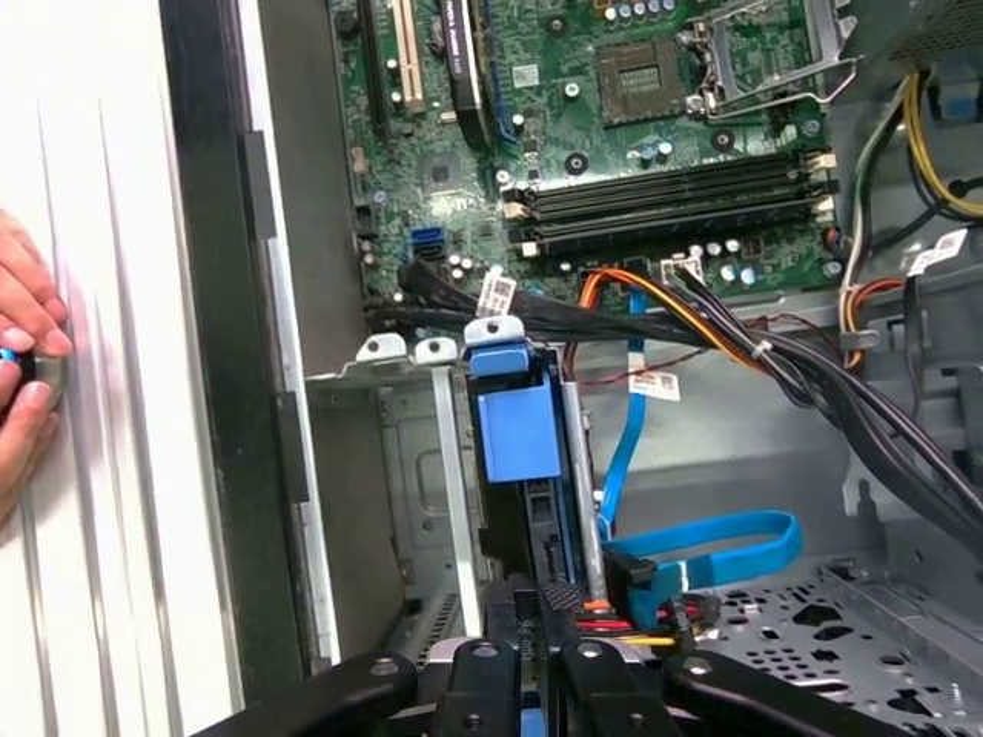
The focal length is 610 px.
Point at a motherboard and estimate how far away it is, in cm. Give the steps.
Pixel: (541, 142)
Opposite edges: (350, 152), (827, 144)
Size in pixels = √((827 - 350)² + (152 - 144)²) = 477 px
Actual size ≈ 24.5 cm
Distance from the camera = focal length · actual size / size in pixels = 610 · 24.5 / 477 = 31.3 cm
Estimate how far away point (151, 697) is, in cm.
35.7
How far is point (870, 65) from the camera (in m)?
0.277
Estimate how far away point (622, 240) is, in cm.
29.7
